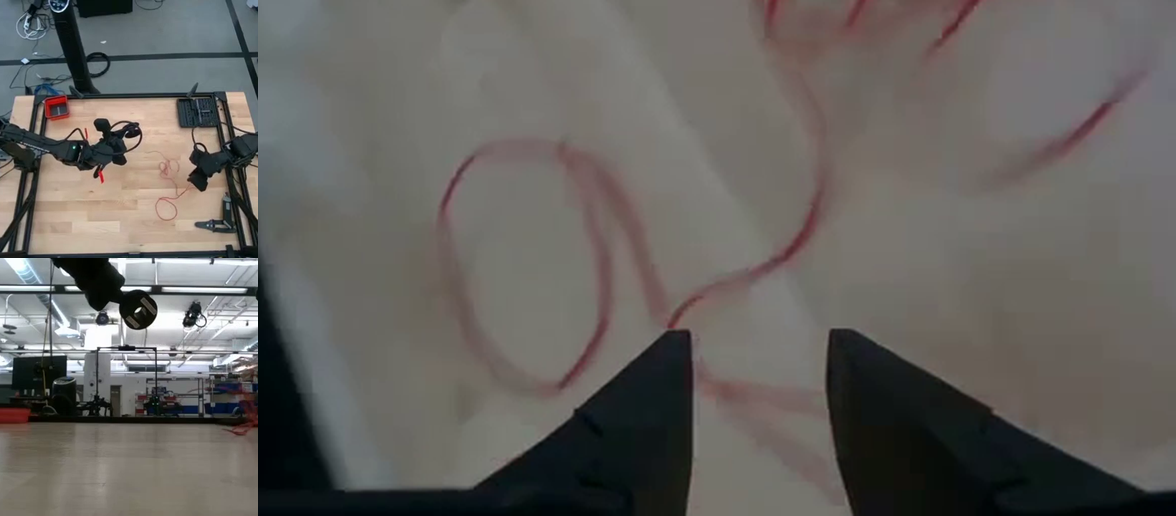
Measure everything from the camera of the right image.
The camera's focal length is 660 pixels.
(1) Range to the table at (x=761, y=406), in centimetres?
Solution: About 21.7 cm from the camera.
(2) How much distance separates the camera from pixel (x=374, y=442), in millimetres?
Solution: Depth: 302 mm.
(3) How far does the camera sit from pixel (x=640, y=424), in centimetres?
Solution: Looks like 7.1 cm.
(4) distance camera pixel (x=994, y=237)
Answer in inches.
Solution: 7.3 in from the camera.
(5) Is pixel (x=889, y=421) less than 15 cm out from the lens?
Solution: yes
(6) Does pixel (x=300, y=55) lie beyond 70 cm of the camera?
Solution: no
